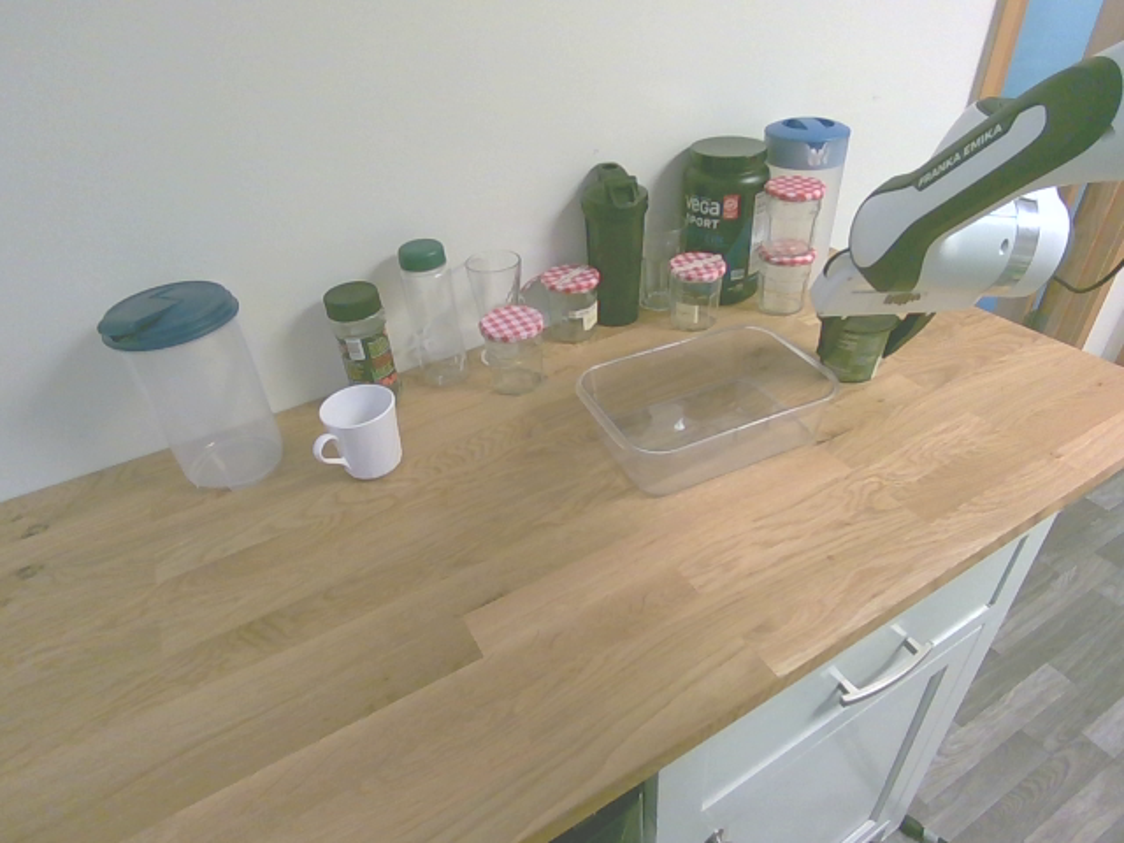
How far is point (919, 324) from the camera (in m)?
0.84
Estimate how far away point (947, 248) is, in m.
0.57
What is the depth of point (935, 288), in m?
0.61
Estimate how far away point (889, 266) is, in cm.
59.1
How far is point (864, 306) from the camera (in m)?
0.79
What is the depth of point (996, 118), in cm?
48.3
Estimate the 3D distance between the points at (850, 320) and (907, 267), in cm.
23.8
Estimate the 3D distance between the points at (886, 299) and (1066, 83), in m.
0.36
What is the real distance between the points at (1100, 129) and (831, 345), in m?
0.44
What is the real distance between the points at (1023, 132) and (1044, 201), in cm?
15.5
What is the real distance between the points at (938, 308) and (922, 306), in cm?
2.2
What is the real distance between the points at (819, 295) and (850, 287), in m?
0.03
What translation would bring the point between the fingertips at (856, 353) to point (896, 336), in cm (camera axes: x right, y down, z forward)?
4.1, -2.0, -2.3
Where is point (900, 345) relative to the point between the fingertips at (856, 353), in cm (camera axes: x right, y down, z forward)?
4.5, -0.9, -2.5
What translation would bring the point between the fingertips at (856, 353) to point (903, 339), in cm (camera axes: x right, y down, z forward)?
4.5, -1.4, -3.4
